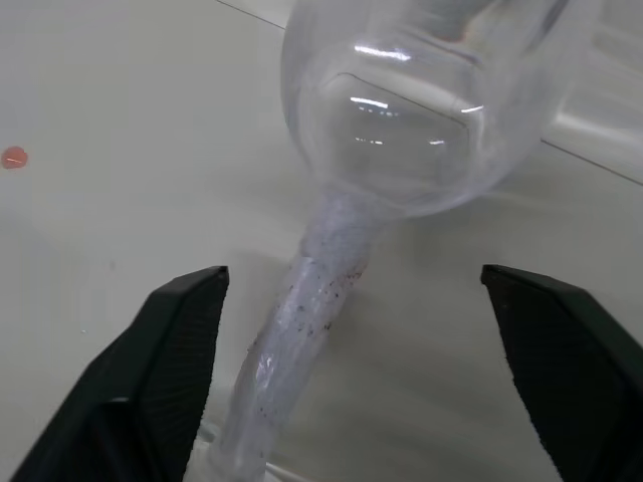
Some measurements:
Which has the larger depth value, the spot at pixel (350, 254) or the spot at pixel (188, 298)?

spot at pixel (350, 254)

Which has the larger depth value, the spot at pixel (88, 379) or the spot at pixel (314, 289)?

spot at pixel (314, 289)

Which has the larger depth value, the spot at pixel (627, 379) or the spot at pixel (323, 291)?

spot at pixel (323, 291)

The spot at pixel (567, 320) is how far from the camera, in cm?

7.1

